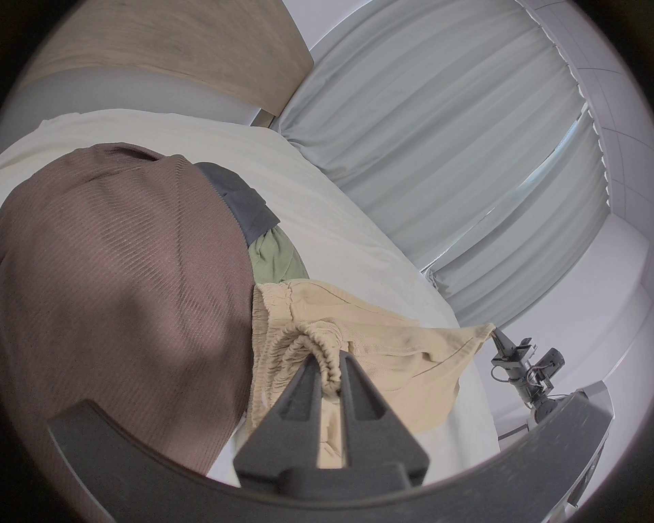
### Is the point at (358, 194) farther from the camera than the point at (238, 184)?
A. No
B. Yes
B. Yes

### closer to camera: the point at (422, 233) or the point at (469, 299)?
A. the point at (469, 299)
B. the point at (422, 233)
B. the point at (422, 233)

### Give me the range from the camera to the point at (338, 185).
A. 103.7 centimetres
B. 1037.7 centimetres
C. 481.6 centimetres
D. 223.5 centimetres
A. 103.7 centimetres

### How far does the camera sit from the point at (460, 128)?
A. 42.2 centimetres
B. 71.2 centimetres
B. 71.2 centimetres

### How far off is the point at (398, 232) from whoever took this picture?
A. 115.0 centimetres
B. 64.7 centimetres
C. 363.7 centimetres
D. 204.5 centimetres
A. 115.0 centimetres

